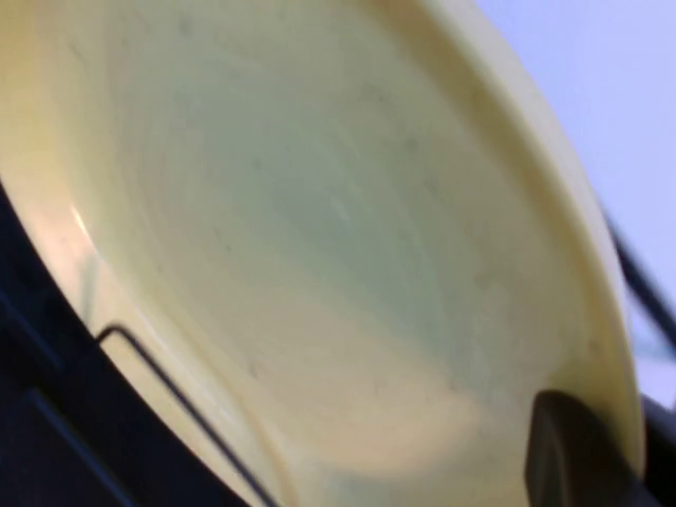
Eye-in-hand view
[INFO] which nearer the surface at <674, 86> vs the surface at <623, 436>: The surface at <623, 436>.
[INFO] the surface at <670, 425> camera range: 99mm.
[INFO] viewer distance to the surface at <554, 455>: 98mm.
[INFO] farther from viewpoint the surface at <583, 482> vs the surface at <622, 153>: The surface at <622, 153>.
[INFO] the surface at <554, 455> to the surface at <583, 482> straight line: 14mm.
